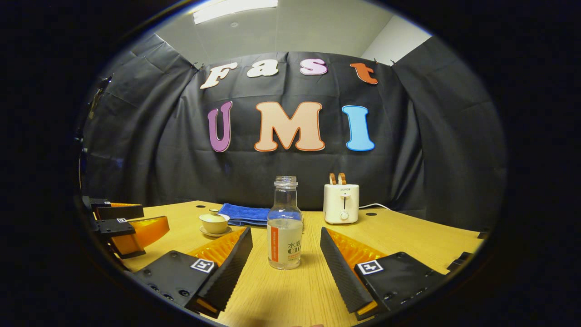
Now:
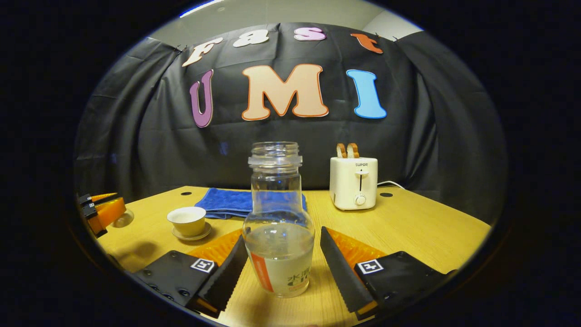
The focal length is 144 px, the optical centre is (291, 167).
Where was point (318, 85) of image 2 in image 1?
[317, 122]
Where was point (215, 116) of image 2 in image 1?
[231, 145]
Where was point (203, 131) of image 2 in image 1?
[218, 155]
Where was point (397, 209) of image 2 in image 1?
[380, 224]
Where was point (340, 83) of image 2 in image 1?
[336, 119]
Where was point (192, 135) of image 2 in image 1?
[208, 157]
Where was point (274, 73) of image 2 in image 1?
[282, 110]
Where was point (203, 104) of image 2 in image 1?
[221, 132]
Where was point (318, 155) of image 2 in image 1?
[315, 182]
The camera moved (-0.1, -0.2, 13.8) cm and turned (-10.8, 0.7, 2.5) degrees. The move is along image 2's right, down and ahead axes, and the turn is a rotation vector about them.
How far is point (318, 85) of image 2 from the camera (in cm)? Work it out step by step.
In image 1: (317, 122)
Lens distortion: too large to triangulate
Estimated depth ~ 52.1 cm
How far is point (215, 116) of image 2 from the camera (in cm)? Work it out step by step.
In image 1: (231, 145)
Lens distortion: too large to triangulate
Estimated depth ~ 57.8 cm
